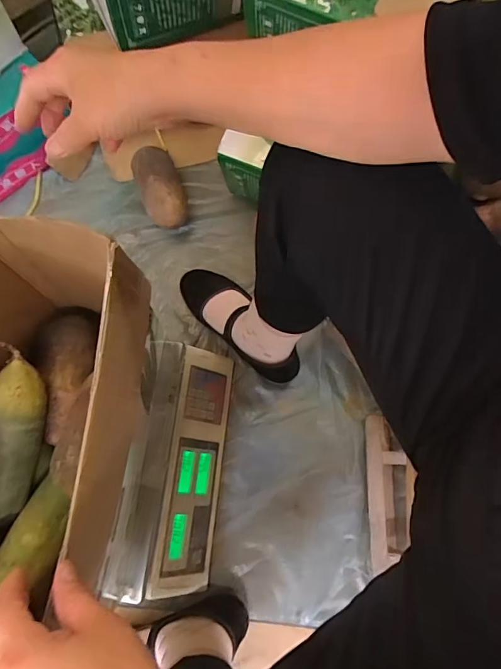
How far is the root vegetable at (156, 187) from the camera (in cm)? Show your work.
Opposite edges: (146, 146), (176, 228)
True size ≈ 15.0 cm
Size in pixels = sqrt((176 - 146)^2 + (228 - 146)^2) = 87 px
Focal length ≈ 440 px
Distance from the camera = focal length * true size / size in pixels = 440 * 15.0 / 87 = 75.9 cm
